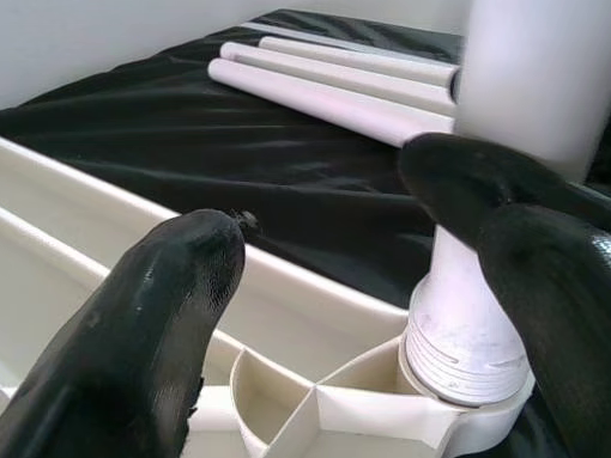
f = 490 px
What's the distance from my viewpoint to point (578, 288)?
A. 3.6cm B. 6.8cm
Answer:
B. 6.8cm
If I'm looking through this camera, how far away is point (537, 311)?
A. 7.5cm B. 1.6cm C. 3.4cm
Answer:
A. 7.5cm
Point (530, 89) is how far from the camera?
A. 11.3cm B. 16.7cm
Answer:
A. 11.3cm
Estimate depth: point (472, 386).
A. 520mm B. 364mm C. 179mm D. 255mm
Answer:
C. 179mm
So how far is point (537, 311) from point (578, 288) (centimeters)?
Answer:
0.9cm
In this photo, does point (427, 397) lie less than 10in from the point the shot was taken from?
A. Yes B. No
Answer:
A. Yes
